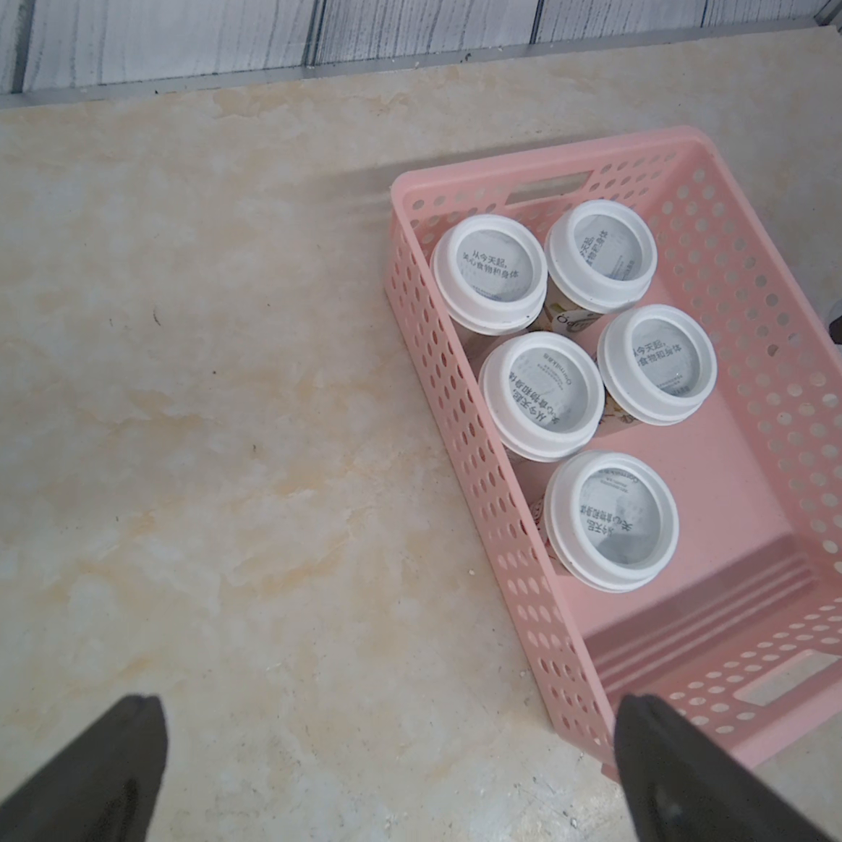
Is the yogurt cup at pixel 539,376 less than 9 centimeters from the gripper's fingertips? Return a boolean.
false

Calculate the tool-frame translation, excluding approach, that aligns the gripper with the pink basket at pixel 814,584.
right: 31.4 centimeters, then down: 16.0 centimeters

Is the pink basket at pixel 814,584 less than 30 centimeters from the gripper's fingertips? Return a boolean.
false

